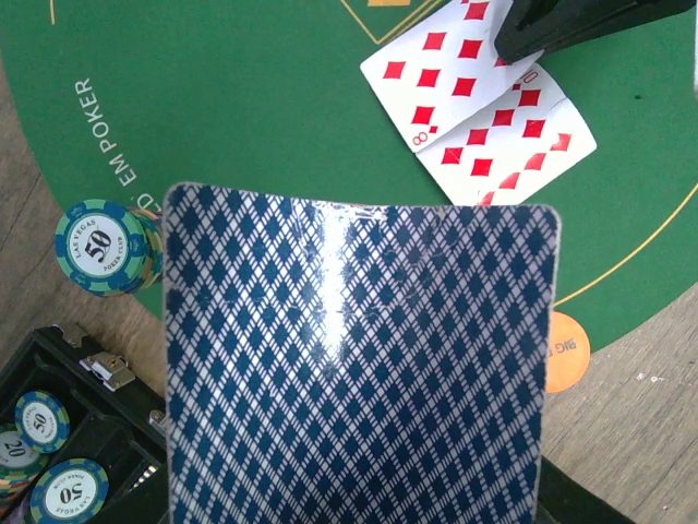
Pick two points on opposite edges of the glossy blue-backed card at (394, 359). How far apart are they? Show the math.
Actual span ≈ 5.0 cm
Opposite edges: (168, 353), (544, 363)
Span in pixels = √((544 - 168)² + (363 - 353)²) = 376 px
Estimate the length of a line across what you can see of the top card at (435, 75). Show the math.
Actual span ≈ 7.0 cm
Opposite edges: (386, 109), (495, 35)
Span in pixels = √((495 - 386)² + (109 - 35)²) = 132 px
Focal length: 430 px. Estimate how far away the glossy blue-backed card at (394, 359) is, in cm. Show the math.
Depth = focal length · actual span / span in pixels = 430 · 5.0 / 376 = 5.7 cm
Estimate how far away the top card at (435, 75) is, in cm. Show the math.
Depth = focal length · actual span / span in pixels = 430 · 7.0 / 132 = 22.8 cm
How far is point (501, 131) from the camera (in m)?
0.239
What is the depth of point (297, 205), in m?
0.060
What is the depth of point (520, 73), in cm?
22.6
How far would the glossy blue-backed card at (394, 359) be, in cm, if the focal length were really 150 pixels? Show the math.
Depth = focal length · actual span / span in pixels = 150 · 5.0 / 376 = 2.0 cm
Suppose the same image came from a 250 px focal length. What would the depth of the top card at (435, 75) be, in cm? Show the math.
Depth = focal length · actual span / span in pixels = 250 · 7.0 / 132 = 13.3 cm
